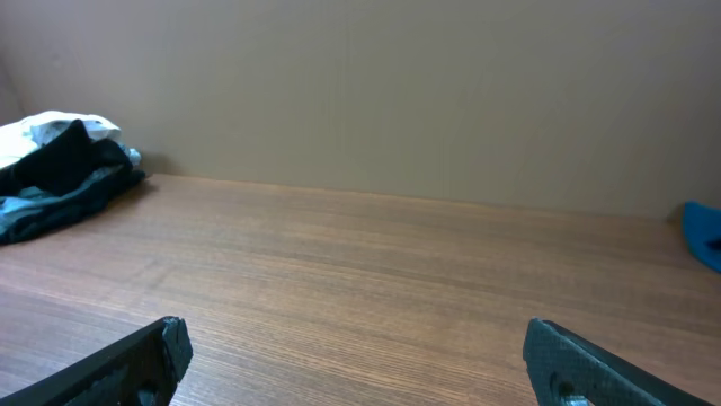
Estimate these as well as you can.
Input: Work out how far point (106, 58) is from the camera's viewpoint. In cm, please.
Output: 70.3cm.
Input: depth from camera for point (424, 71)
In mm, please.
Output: 539mm.
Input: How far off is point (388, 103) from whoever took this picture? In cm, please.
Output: 57.7cm.
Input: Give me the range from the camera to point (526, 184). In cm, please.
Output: 56.9cm.
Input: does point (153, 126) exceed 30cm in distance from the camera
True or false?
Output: True.
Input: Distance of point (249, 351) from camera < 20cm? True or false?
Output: False.
